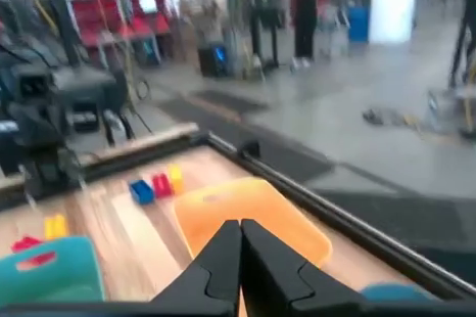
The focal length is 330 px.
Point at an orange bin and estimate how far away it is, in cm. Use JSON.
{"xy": [243, 197], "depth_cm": 50.3}
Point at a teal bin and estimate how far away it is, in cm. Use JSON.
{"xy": [64, 281], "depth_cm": 43.9}
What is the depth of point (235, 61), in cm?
497.5
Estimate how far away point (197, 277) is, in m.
0.066
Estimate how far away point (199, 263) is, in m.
0.073
